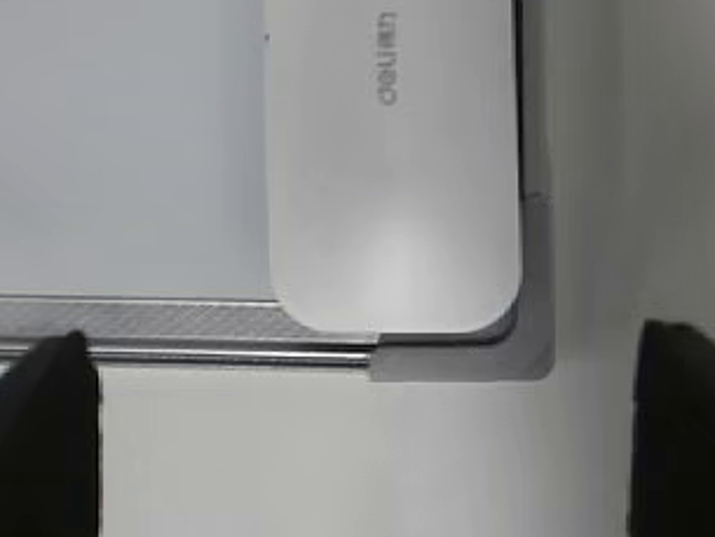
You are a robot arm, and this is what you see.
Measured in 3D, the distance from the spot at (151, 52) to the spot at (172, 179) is 3.7 cm.
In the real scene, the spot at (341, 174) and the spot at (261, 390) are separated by 7.0 cm, point to point.
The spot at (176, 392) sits 33.2 cm from the camera.
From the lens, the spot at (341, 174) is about 29.9 cm away.
